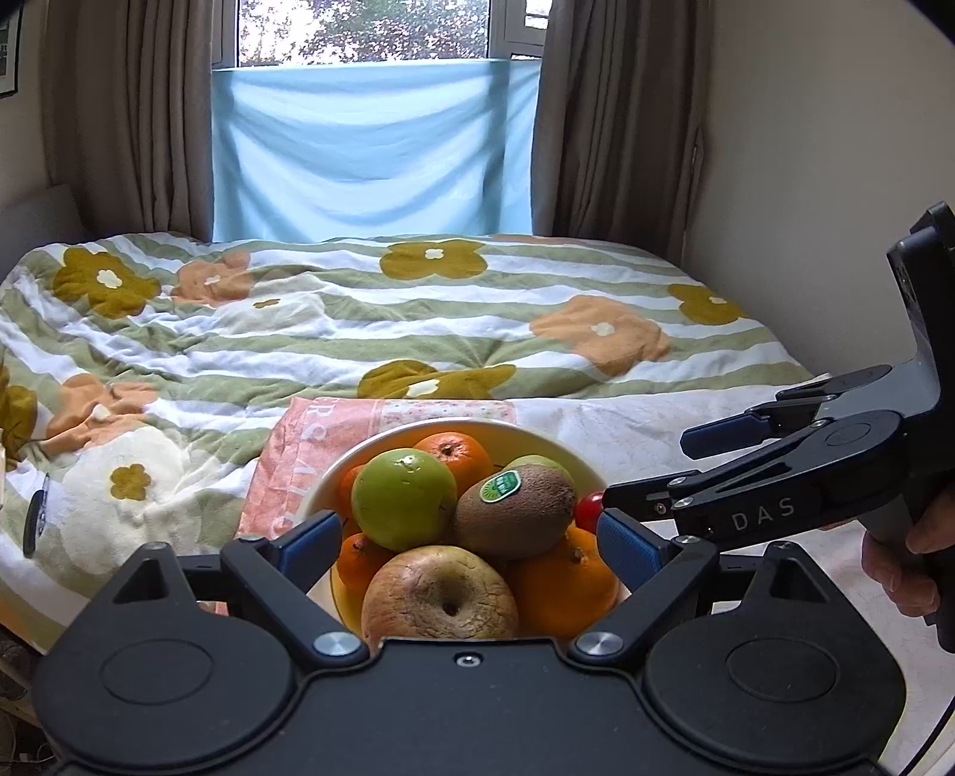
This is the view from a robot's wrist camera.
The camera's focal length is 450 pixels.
breadth of the green apple located at 403,494: 5.1 cm
breadth of the kiwi located at 515,513: 4.2 cm
the floral striped quilt located at 157,357/the kiwi located at 515,513 farther from lens: the floral striped quilt
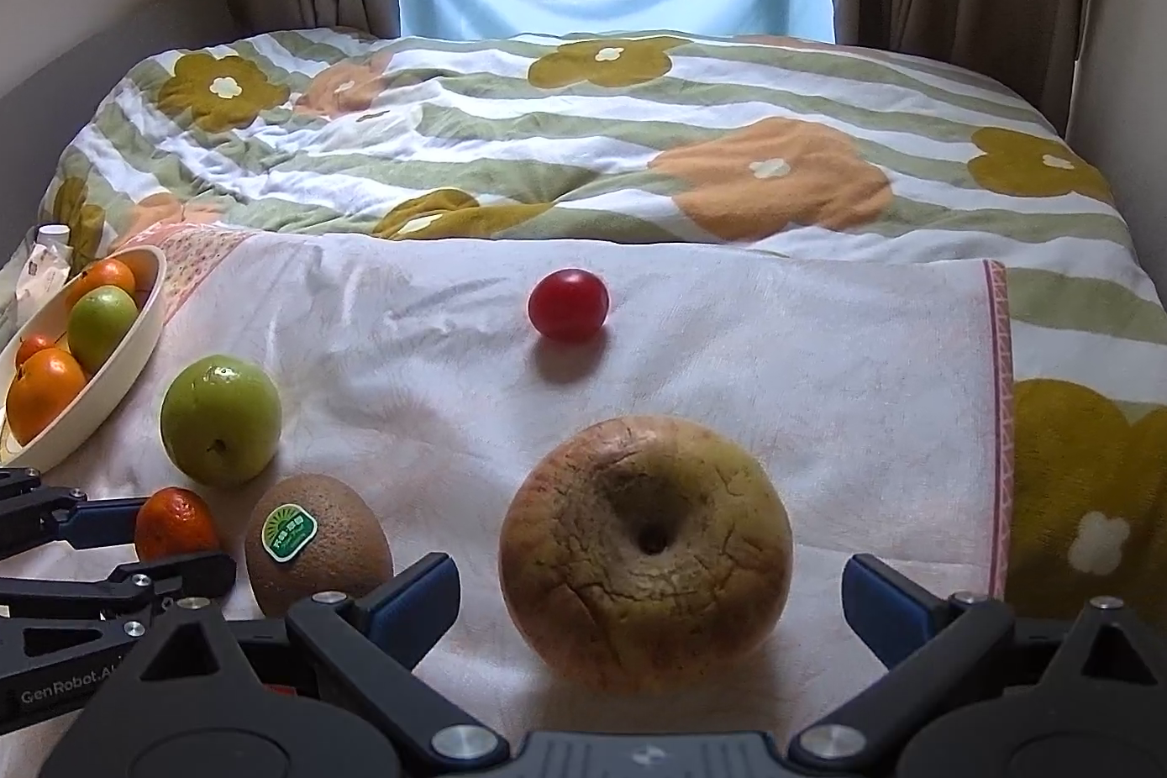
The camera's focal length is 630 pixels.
breadth of the brown fruit located at 646,546: 6.7 cm
the brown fruit located at 646,546/the apple located at 221,409 farther from lens: the apple
